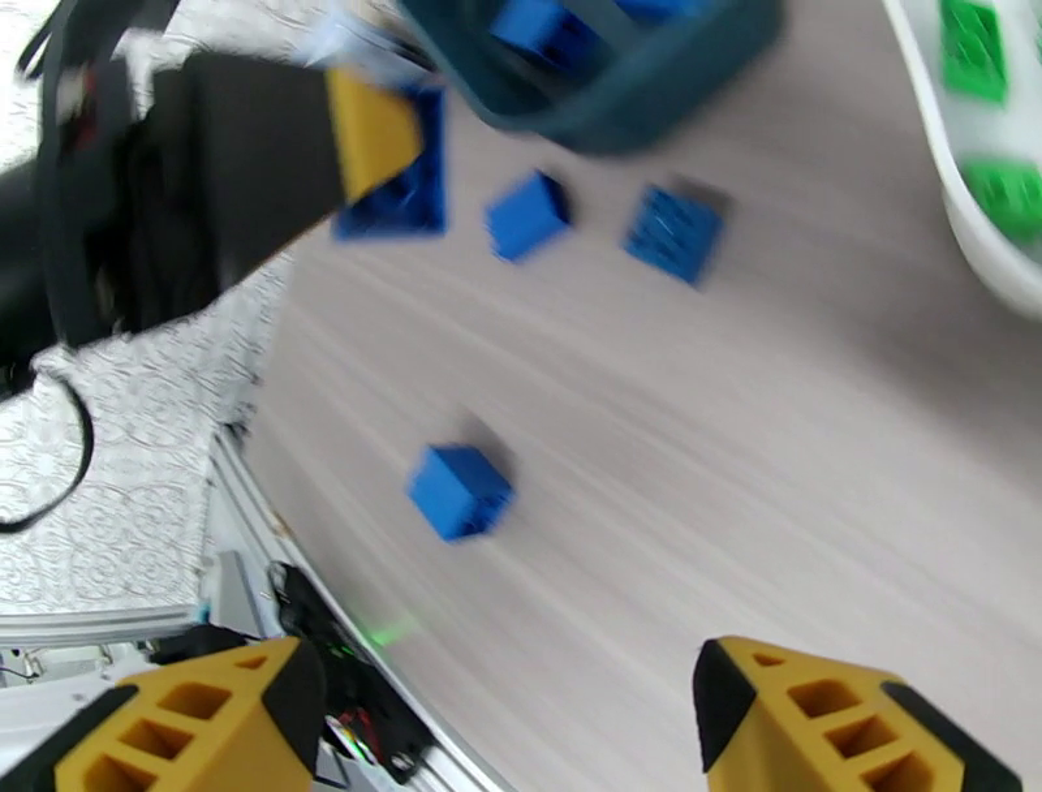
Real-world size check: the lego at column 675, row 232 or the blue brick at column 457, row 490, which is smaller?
The lego

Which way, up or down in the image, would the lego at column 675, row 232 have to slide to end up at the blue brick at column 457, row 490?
Down

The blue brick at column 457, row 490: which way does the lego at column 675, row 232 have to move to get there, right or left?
Left

